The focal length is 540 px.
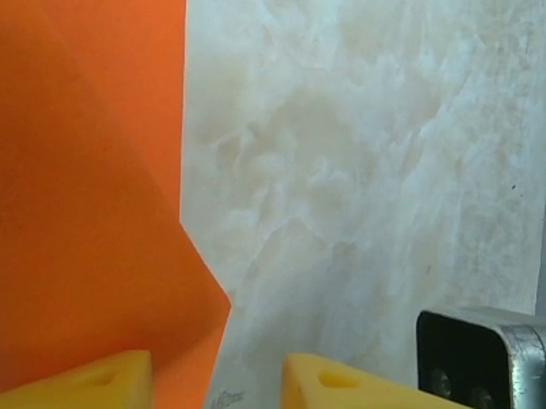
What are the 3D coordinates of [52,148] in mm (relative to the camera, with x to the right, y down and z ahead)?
(-37, -10, 88)

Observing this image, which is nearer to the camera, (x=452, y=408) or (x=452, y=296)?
(x=452, y=408)

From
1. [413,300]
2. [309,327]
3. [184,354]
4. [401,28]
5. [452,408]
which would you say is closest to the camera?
[452,408]

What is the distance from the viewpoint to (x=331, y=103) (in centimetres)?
17.4

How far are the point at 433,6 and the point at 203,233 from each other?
0.161 m

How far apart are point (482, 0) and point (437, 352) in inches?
8.26

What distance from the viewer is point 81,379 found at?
0.256ft

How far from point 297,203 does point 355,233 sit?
43 millimetres

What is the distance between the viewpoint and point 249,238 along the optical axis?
5.80 inches

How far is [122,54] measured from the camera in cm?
10.3

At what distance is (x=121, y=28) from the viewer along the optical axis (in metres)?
0.101

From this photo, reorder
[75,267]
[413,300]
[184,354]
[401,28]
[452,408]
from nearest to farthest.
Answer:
[452,408] → [75,267] → [184,354] → [401,28] → [413,300]

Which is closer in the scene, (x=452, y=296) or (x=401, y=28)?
(x=401, y=28)

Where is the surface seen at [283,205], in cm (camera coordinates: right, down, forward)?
(0.3, 0.0, 16.0)

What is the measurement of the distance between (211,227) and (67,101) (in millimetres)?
55

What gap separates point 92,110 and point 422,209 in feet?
0.620

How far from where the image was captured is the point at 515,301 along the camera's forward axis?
1.473 ft

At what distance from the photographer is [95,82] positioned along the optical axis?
3.88 inches

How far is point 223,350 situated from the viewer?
0.145 meters

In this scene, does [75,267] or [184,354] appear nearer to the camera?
[75,267]

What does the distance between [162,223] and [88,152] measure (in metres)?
0.023

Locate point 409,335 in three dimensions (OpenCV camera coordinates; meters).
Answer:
(0.063, 0.061, 0.260)

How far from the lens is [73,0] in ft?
0.301
